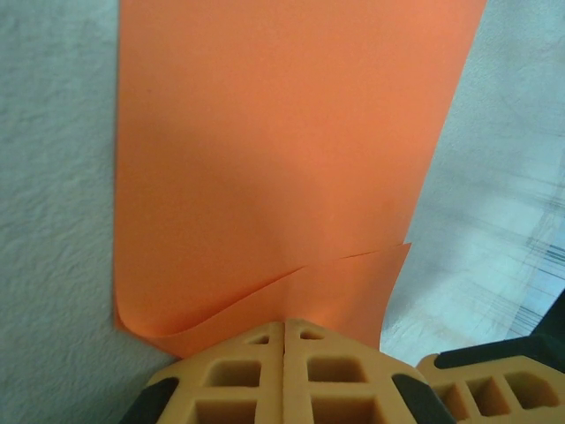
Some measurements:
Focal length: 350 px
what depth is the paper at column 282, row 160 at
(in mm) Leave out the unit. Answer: 72
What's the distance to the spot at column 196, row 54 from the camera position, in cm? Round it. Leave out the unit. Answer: 5
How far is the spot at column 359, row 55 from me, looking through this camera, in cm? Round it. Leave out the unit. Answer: 8
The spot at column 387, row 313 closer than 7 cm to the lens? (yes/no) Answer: no
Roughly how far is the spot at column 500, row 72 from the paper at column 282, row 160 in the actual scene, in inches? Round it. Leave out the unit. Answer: 5
